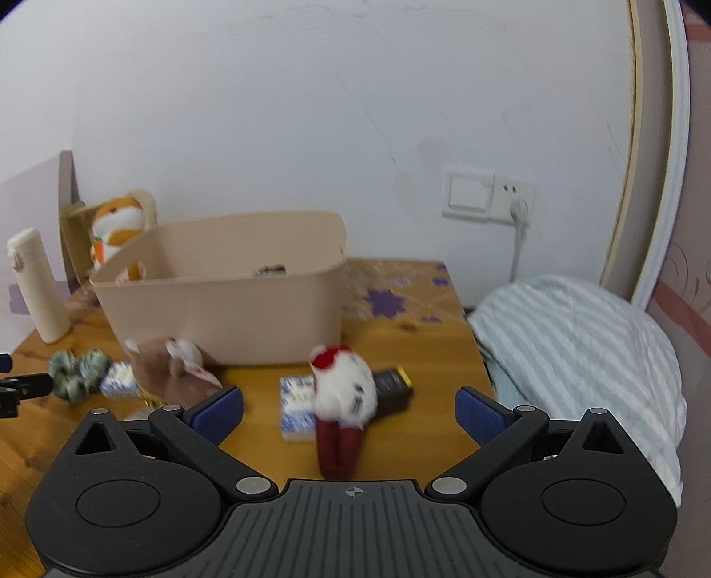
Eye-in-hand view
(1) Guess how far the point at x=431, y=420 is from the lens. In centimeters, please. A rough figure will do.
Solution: I'd estimate 30 cm.
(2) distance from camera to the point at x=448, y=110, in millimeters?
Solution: I'd estimate 454 mm.
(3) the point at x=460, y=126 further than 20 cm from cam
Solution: yes
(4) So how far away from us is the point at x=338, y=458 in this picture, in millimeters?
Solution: Roughly 240 mm from the viewpoint.
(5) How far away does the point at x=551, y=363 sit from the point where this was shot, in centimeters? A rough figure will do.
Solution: Approximately 35 cm.
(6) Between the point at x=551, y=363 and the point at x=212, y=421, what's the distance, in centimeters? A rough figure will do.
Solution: Roughly 39 cm.
